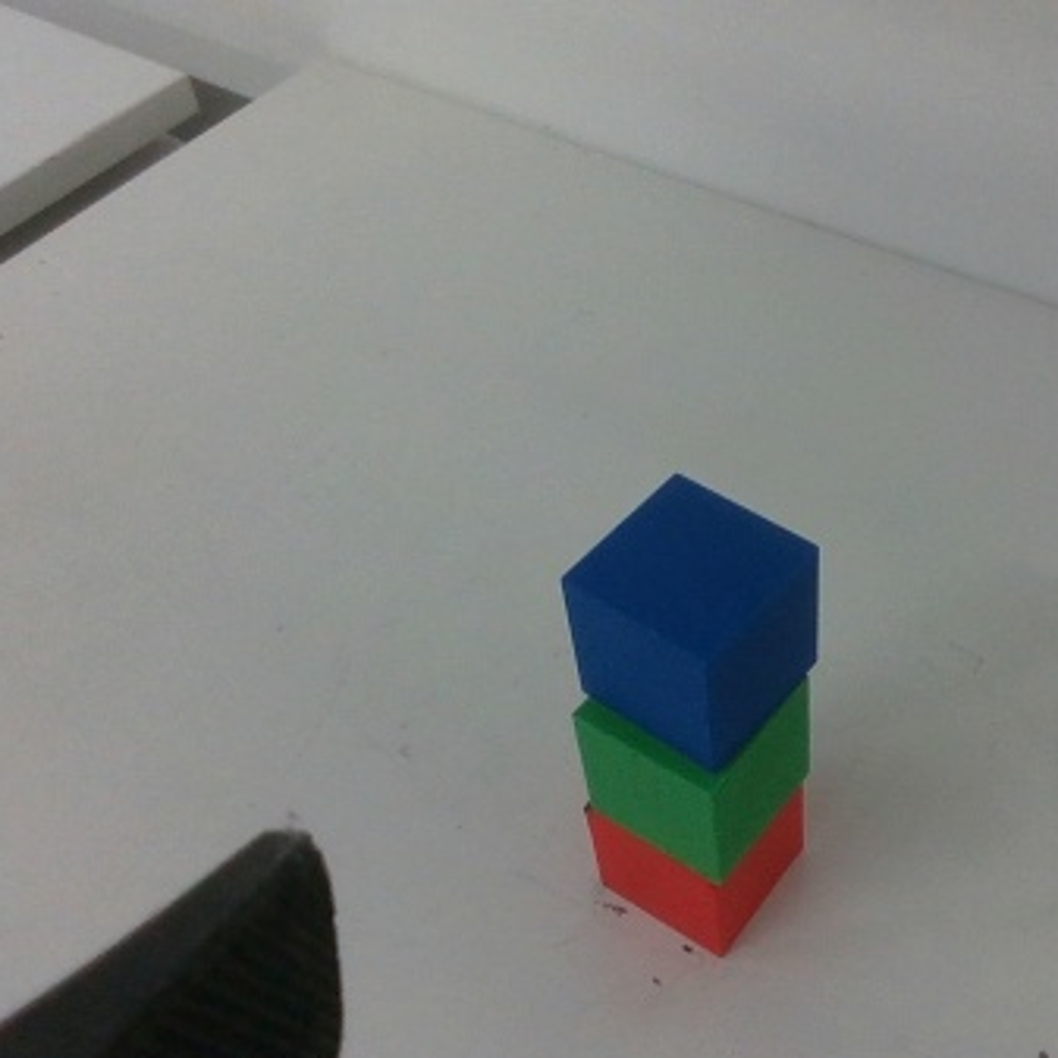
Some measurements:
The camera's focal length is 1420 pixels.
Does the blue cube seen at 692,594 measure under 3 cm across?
No.
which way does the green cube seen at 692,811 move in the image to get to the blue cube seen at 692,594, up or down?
Up.
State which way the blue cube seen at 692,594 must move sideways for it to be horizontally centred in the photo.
Left.
